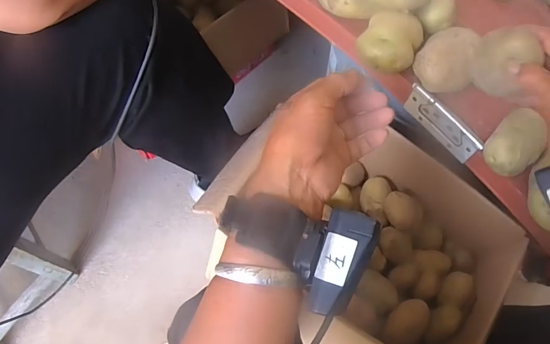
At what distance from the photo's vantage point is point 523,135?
1.113 ft

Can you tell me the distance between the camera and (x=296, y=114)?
0.267 m

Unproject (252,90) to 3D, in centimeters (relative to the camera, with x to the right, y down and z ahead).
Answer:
(-5.7, -19.5, 92.5)

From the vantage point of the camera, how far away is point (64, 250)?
758 millimetres

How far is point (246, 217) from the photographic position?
248 millimetres

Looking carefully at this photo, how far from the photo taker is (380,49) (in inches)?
14.78

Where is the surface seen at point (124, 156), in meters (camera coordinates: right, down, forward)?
(-0.342, -0.045, 0.842)

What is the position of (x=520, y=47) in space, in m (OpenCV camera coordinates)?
(0.189, -0.110, 0.261)

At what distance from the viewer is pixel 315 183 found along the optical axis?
266 millimetres

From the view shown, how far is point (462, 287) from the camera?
0.572m

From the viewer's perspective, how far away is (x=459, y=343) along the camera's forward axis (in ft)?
1.560

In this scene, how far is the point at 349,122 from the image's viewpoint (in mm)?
331
